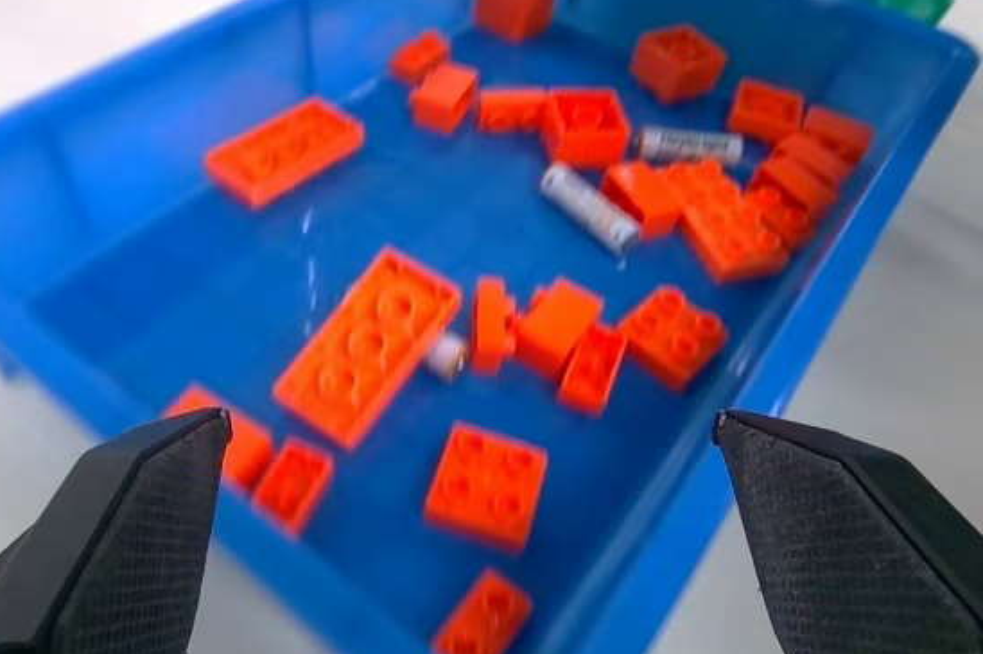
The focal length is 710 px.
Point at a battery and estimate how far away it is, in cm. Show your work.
Location: (610, 224)
Edge pixels: (545, 171), (633, 245)
Apparent span = √((633 − 545)² + (245 − 171)²) = 115 px
Real span ≈ 4.8 cm
Depth = focal length × real span / apparent span = 710 × 4.8 / 115 = 29.6 cm
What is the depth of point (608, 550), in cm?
20.4
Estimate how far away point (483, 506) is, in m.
0.20
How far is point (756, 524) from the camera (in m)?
0.09
